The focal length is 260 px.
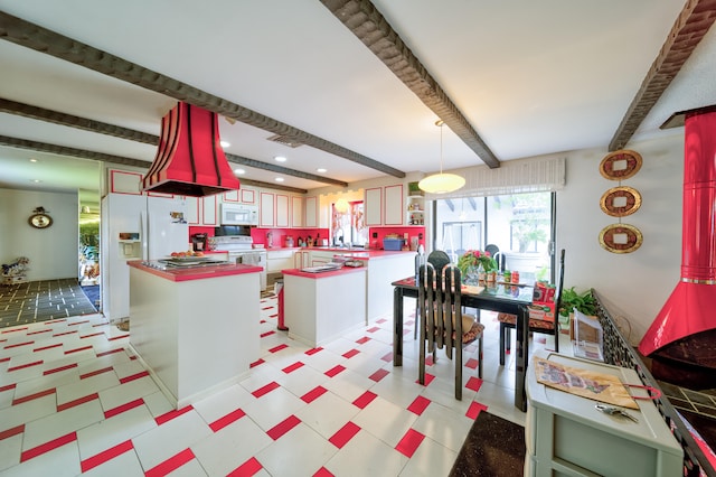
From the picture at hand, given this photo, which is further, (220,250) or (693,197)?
(220,250)

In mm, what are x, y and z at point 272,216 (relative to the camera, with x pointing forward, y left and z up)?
(6285, 2058, 525)

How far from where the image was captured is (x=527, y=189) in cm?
397

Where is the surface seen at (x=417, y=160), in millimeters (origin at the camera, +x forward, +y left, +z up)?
(4285, -981, 1275)

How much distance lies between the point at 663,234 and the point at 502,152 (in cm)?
208

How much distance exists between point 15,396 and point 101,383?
504mm

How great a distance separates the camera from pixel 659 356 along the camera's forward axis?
2512 mm

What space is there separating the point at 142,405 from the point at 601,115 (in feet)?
15.4

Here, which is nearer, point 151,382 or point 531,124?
point 151,382

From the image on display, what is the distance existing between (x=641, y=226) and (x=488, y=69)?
3.13 meters

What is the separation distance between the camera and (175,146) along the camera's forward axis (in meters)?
2.27

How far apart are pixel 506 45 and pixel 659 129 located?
2.75 meters

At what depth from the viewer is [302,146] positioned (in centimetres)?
359

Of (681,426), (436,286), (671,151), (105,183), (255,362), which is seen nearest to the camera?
(681,426)

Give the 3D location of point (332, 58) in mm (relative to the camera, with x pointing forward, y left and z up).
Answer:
(1753, 169, 1204)

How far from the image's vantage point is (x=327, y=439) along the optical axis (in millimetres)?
1593

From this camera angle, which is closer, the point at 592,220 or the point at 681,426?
the point at 681,426

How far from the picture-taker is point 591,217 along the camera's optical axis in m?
3.57

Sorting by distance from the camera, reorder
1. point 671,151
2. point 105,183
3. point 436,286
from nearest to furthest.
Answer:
point 436,286 < point 671,151 < point 105,183

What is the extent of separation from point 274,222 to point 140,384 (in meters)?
4.47

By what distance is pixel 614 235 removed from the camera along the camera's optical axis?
3420mm

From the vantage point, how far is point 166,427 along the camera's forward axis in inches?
66.6

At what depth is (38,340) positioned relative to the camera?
3004 mm
